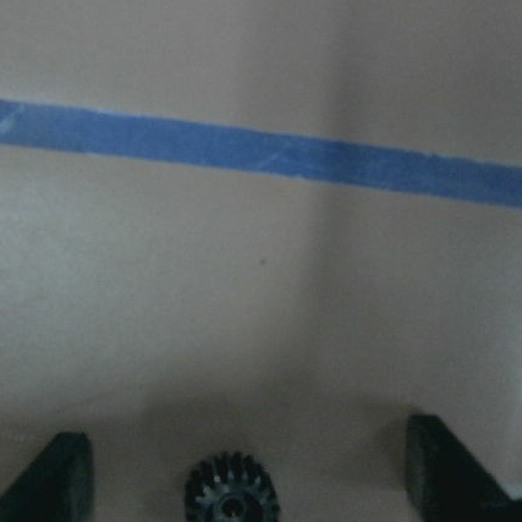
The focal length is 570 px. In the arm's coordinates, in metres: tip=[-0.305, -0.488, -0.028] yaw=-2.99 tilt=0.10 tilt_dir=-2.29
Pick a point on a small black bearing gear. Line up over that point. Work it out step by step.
Small black bearing gear: at (230, 492)
Where the gripper would land: (240, 434)
Error right in the picture ≈ -0.007 m
Error up in the picture ≈ -0.003 m
Picture right, in the arm's axes = (cos(yaw), sin(yaw)) = (cos(-2.99), sin(-2.99)) = (-0.989, -0.151)
Picture up, in the arm's axes = (-sin(yaw), cos(yaw)) = (0.151, -0.989)
Move = error right * picture right + error up * picture up = -0.007 * (-0.989, -0.151) + (-0.003) * (0.151, -0.989) = (0.006, 0.004) m
New position = tip + move = (-0.305, -0.488) + (0.006, 0.004) = (-0.299, -0.484) m
Length of the move = sqrt(0.006^2 + 0.004^2) = 0.007 m
Lined up before moving (within 0.02 m)? 0.007 < 0.02, so yes
